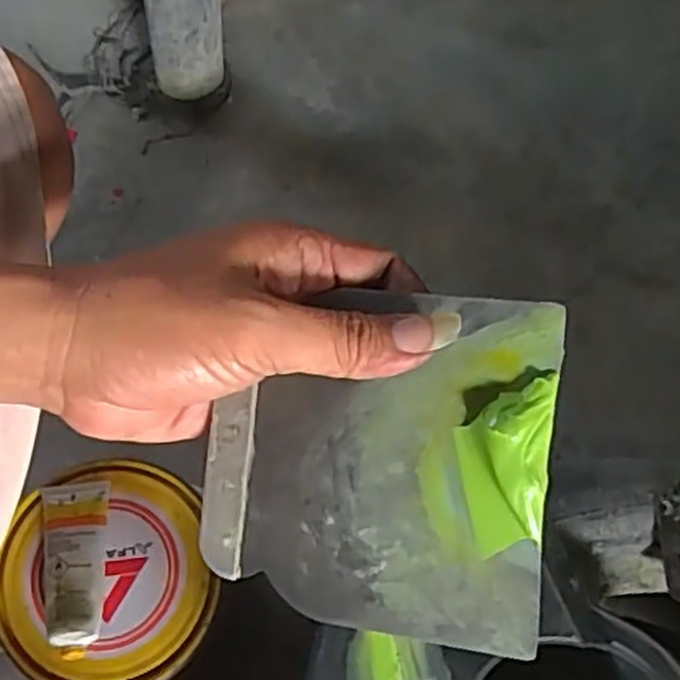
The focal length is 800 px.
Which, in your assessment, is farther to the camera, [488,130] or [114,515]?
[488,130]

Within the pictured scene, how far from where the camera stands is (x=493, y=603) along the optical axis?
0.895ft

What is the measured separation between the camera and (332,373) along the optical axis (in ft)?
0.885

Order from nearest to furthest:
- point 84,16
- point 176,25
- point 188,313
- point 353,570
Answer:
point 188,313 → point 353,570 → point 176,25 → point 84,16

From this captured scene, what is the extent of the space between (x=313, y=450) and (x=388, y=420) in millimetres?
30

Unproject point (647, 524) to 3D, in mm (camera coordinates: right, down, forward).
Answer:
(187, 113, 503)

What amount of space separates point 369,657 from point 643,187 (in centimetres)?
60.0

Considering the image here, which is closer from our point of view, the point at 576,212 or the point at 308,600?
the point at 308,600

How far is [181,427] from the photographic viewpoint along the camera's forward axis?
0.296 metres

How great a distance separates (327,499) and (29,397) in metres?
0.112

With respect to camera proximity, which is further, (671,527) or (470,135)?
(470,135)

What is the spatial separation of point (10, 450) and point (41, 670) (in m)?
0.199

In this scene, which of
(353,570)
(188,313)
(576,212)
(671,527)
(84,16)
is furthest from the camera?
(84,16)

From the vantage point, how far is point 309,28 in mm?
923

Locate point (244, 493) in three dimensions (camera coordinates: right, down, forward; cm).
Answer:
(-3.5, 5.7, 29.2)

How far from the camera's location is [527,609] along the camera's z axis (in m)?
0.271

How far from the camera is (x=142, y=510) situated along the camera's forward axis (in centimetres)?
51.8

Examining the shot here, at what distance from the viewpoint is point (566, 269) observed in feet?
2.675

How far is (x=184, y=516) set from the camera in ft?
1.703

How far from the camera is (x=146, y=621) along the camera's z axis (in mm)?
491

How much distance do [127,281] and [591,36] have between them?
31.60 inches

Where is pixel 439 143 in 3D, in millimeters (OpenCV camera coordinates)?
(103, -207, 852)

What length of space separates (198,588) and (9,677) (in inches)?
9.18
